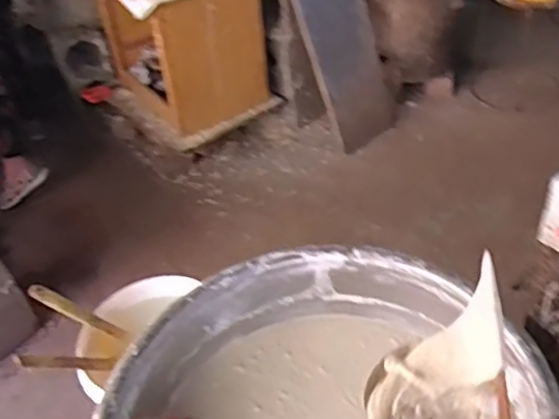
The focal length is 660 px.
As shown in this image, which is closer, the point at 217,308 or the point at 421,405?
the point at 421,405

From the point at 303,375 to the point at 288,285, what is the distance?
143 millimetres

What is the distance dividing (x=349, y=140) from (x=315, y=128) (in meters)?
0.137

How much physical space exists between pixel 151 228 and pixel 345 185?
665 mm

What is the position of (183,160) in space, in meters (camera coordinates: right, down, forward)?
(-0.336, -0.171, 2.378)

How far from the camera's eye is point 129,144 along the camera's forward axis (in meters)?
2.523

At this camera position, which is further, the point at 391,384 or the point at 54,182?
the point at 54,182

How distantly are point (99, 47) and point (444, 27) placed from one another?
128.2 centimetres

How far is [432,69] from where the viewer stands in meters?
2.595

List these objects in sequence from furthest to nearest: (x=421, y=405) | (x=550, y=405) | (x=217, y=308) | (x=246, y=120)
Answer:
(x=246, y=120) > (x=217, y=308) > (x=550, y=405) > (x=421, y=405)

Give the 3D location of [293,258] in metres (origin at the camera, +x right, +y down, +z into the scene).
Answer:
(0.023, 0.076, 1.021)

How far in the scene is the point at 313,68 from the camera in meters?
2.438

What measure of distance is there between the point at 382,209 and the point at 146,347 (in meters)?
1.375

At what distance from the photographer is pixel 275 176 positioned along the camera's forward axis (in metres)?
2.287

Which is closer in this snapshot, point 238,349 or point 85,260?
point 238,349

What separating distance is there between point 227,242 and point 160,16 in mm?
735

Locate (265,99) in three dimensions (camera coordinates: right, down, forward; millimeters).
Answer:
(-46, -386, 2347)

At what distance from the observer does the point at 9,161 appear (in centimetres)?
218.9

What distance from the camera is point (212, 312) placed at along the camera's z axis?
3.348 ft

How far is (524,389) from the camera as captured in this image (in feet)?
2.723

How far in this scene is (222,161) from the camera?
244.6cm

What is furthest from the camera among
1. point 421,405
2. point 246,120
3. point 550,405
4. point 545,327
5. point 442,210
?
point 246,120

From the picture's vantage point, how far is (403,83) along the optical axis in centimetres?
261.0
